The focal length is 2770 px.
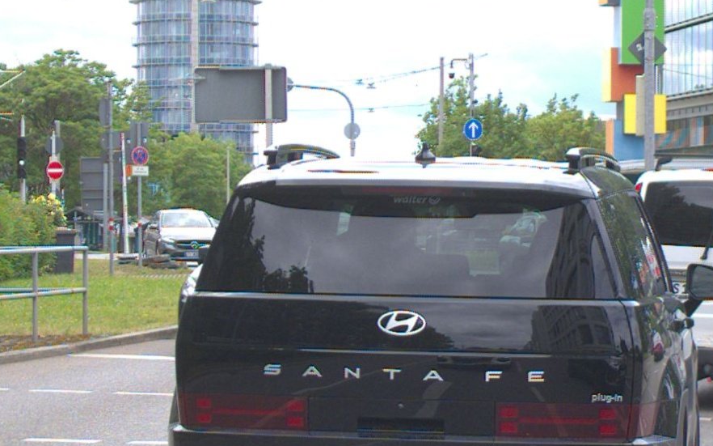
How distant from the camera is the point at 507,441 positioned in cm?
904

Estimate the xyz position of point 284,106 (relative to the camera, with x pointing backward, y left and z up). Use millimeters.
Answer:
(-44799, 1152, 1874)

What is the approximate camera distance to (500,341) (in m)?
9.09

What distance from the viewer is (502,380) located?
9149 millimetres

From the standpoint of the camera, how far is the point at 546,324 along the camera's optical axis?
29.8ft

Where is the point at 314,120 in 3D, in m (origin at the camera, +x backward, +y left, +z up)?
(-44.80, 0.69, 1.65)

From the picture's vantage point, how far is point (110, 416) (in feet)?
64.2

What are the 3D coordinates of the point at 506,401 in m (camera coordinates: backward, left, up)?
(-9.11, -0.49, -0.58)

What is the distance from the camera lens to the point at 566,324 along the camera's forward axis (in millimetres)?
9069

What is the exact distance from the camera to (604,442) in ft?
30.0

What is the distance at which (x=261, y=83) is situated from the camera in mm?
44848

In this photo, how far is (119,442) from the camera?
17671 millimetres
